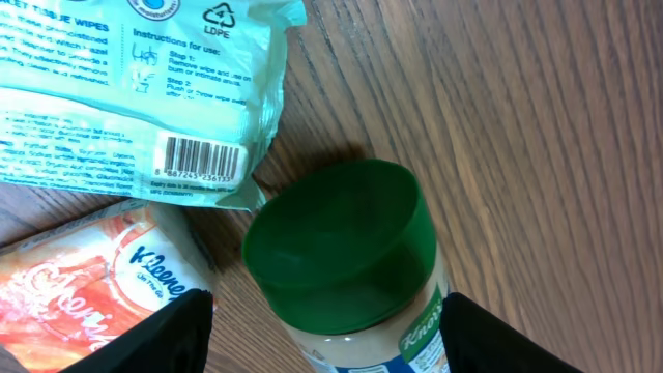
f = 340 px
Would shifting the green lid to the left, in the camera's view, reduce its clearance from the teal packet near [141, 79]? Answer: yes
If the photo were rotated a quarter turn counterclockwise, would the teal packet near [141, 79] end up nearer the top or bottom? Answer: bottom
